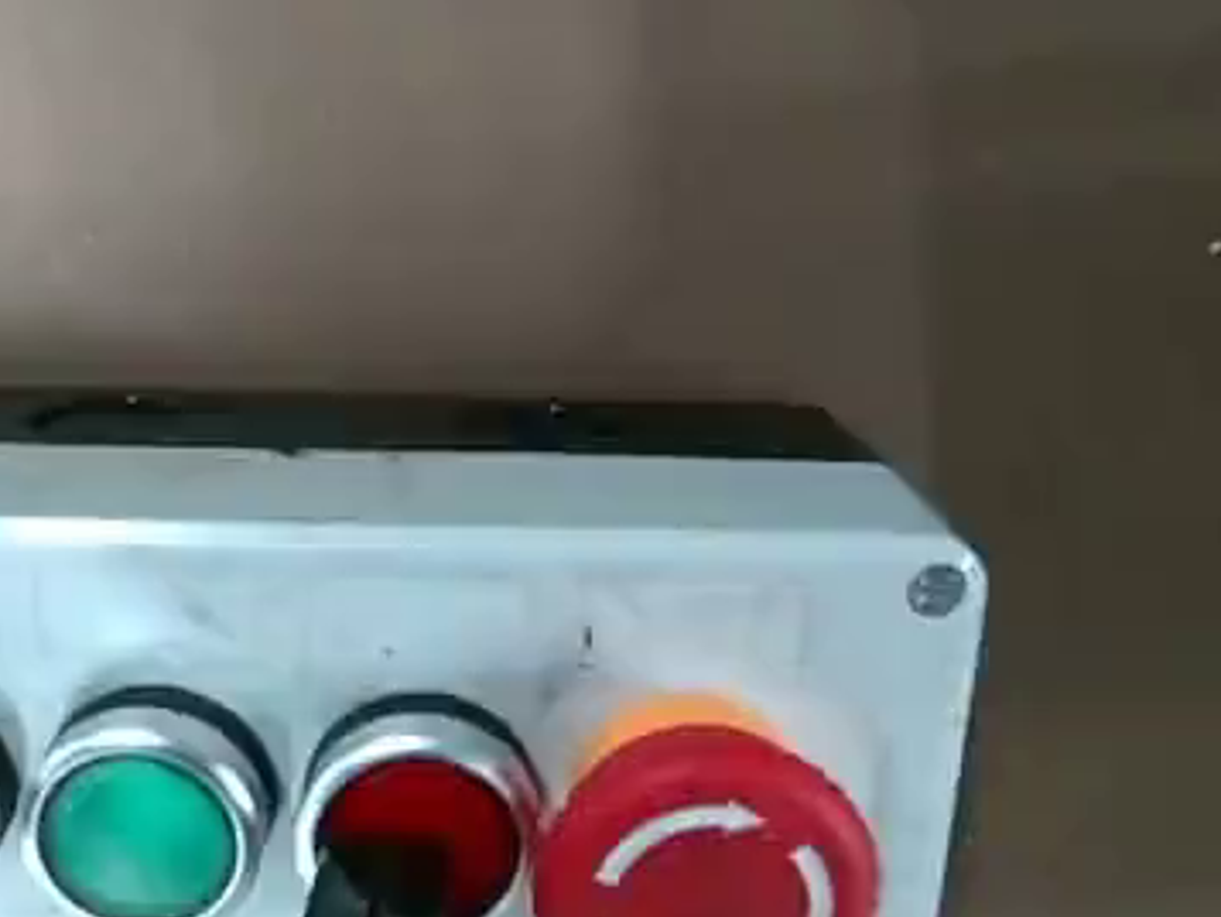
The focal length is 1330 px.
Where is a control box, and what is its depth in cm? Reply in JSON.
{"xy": [18, 682], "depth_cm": 16.4}
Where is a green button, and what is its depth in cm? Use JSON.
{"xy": [131, 836], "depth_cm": 15.8}
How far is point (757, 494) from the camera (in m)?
0.172
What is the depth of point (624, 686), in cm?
16.2
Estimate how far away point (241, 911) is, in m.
0.165
